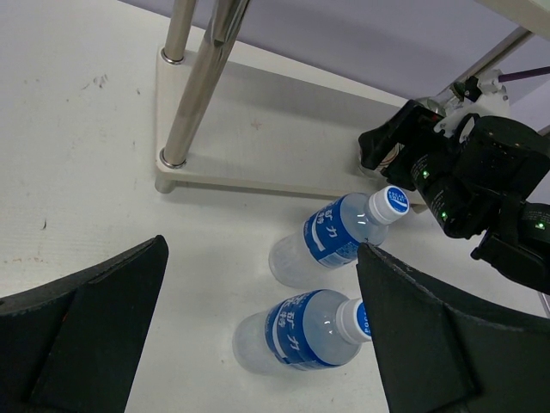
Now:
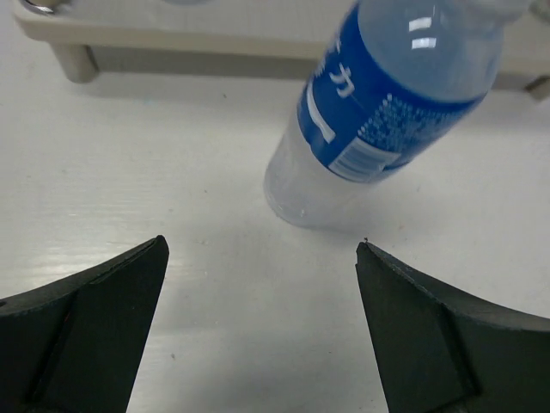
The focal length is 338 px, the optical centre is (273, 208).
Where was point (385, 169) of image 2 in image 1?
[343, 263]
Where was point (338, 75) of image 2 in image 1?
[330, 229]
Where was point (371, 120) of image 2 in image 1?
[342, 247]
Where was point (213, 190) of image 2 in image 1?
[241, 263]
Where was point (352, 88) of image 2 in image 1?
[336, 235]
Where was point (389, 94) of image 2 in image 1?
[350, 241]
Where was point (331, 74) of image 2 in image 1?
[327, 227]
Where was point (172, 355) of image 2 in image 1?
[222, 361]
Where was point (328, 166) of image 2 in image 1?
[318, 260]
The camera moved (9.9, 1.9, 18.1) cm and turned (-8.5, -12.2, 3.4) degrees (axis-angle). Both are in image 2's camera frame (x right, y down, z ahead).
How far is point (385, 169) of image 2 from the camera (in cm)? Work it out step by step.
Match in image 1: (343, 263)
Lens distortion: small
Corrected for the turn = (343, 263) rotated by (8.5, 12.2, -3.4) degrees = (423, 208)
Parallax in y = 208 - 169 = 39 px
Pixels from centre = 208 - 208 = 0 px
Depth = (focal length · move down - pixels from centre · move ahead) / parallax = (338 · 1.9 - 0 · 18.1) / 39 = (642.2 - 0) / 39 = 642.2 / 39 = 16.5 cm
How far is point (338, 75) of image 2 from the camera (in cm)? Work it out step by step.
Match in image 1: (330, 229)
Lens distortion: small
Corrected for the turn = (330, 229) rotated by (8.5, 12.2, -3.4) degrees = (408, 172)
Parallax in y = 172 - 75 = 97 px
Pixels from centre = 172 - 208 = -36 px
Depth = (focal length · move down - pixels from centre · move ahead) / parallax = (338 · 1.9 - (-36) · 18.1) / 97 = (642.2 - (-651.6)) / 97 = 1293.8 / 97 = 13.3 cm
